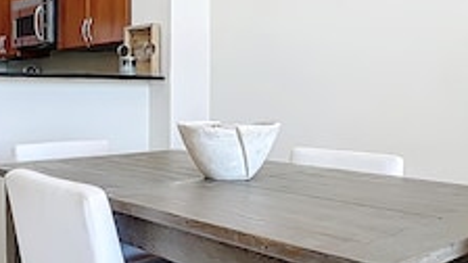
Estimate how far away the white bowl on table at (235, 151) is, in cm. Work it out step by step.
Edges: (177, 128), (280, 128)
Physical size ≈ 28.8 cm
Size in the image = 280 − 177 = 103 px
Focal length ≈ 570 px
Depth = focal length × physical size / size in the image = 570 × 28.8 / 103 = 159.4 cm
